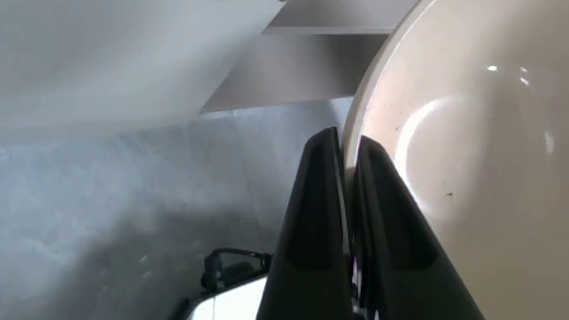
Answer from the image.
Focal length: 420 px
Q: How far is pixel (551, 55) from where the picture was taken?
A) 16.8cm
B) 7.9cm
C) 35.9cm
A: A
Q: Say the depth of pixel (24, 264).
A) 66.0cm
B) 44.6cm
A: A
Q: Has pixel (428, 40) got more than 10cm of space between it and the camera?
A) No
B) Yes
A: B
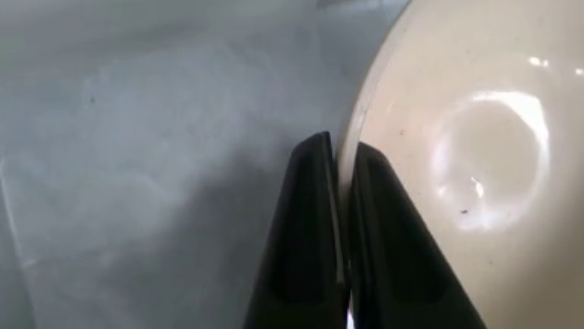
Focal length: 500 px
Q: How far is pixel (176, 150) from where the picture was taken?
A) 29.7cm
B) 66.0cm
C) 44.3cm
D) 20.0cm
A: B
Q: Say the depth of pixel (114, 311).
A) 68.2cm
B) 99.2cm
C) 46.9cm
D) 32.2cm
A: A
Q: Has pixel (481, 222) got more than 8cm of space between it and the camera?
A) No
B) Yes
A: B
